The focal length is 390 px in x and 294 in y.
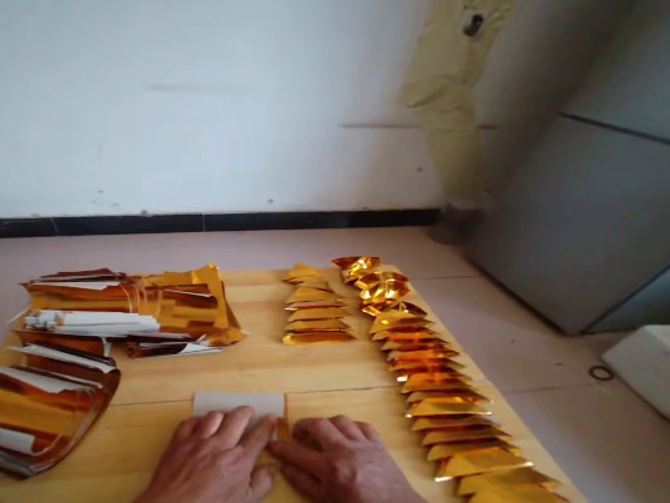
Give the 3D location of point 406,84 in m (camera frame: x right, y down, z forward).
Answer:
(0.234, -0.777, 1.540)

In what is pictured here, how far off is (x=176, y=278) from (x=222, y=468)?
1.095 feet

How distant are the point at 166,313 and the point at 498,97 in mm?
1467

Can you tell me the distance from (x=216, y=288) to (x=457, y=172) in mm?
1499

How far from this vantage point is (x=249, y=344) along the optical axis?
491 mm

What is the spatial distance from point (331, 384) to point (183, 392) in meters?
0.17

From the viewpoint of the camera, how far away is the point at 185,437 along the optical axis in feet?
1.08

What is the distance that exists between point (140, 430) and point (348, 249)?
135.5cm

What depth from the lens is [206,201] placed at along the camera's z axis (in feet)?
5.26

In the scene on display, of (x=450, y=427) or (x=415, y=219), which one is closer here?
(x=450, y=427)

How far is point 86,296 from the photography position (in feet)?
1.62

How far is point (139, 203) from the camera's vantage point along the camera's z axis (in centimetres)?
149.3

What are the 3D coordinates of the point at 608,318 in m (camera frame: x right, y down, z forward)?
(0.814, 0.280, 1.387)

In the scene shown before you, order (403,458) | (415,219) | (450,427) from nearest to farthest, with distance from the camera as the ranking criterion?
(403,458) < (450,427) < (415,219)

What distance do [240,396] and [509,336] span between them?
1202 millimetres

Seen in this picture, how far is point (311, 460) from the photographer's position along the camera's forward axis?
334 mm

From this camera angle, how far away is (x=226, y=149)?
1516 mm

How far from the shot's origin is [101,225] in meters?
1.57

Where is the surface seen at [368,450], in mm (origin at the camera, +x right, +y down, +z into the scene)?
(29, 237, 348)

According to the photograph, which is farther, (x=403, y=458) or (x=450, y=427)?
(x=450, y=427)

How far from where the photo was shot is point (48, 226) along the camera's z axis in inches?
57.26

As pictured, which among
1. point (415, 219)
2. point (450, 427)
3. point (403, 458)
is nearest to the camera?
point (403, 458)
